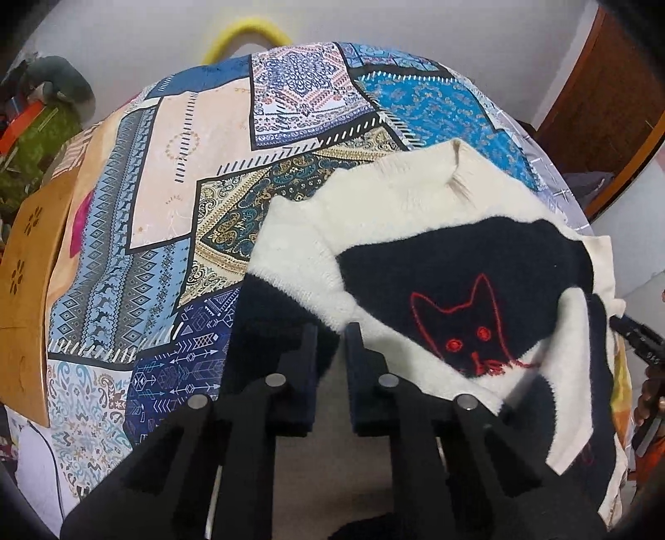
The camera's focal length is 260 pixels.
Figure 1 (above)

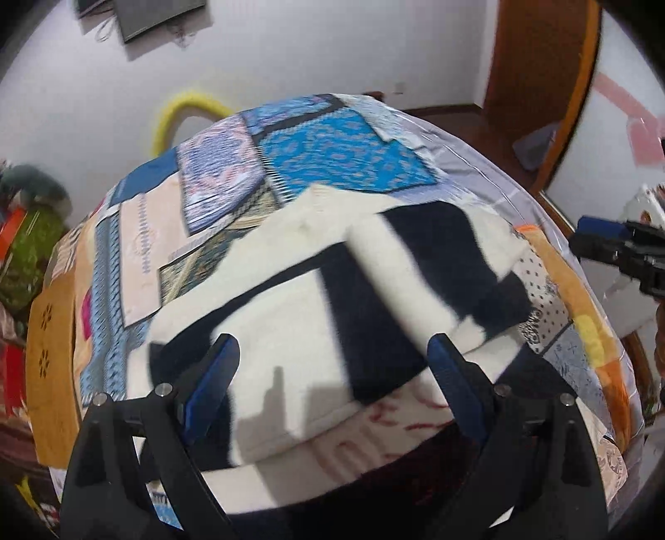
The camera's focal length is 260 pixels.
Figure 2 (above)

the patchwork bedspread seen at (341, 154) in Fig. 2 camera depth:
0.443 metres
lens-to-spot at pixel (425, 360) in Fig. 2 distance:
0.164 metres
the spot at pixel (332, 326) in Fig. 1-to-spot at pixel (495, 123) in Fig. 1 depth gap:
0.210 metres
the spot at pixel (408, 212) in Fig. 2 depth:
0.223 metres
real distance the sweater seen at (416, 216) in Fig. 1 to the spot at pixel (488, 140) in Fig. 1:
0.303 metres
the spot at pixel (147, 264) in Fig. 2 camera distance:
0.370 metres
